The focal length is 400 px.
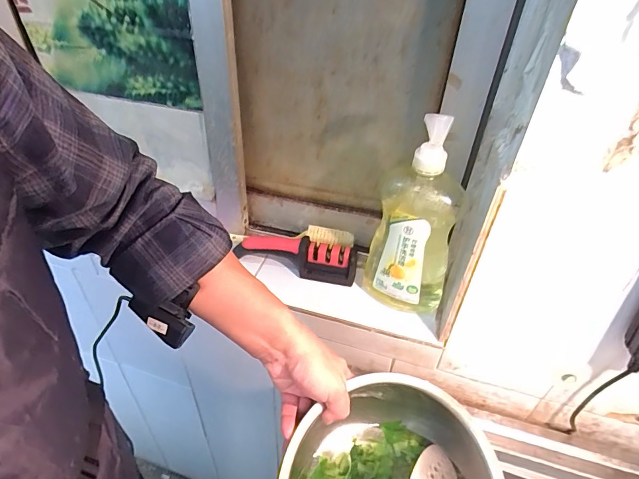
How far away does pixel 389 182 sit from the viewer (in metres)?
0.501

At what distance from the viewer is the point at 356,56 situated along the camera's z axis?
1.683 ft

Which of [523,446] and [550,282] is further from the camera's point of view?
[523,446]

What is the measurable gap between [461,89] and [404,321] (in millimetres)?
312

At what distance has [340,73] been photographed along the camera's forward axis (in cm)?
52.7

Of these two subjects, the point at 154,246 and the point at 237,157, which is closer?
the point at 154,246

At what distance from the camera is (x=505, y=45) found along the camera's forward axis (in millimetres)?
436

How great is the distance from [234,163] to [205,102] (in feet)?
0.315

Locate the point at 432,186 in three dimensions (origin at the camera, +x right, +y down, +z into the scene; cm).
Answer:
(12.6, -5.9, 45.6)

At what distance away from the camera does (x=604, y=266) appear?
0.416 metres

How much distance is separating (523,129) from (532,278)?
6.74 inches

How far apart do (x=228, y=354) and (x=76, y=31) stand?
0.572 metres

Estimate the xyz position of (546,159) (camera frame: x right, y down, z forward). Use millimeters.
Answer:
(209, -74, 380)

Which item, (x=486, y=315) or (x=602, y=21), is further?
(x=486, y=315)

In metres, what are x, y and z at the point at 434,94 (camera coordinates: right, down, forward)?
(0.141, -0.180, 0.510)

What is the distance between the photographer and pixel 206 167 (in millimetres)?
633

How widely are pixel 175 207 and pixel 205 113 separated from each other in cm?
25.2

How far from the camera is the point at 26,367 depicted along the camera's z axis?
0.216 m

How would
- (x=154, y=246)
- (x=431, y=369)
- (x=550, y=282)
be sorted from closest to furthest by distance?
(x=154, y=246) → (x=550, y=282) → (x=431, y=369)

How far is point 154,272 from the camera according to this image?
14.55 inches

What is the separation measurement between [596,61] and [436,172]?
6.49 inches

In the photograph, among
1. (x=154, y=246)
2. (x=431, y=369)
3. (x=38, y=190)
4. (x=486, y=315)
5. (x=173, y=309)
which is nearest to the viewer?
(x=38, y=190)

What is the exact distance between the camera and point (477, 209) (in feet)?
1.730
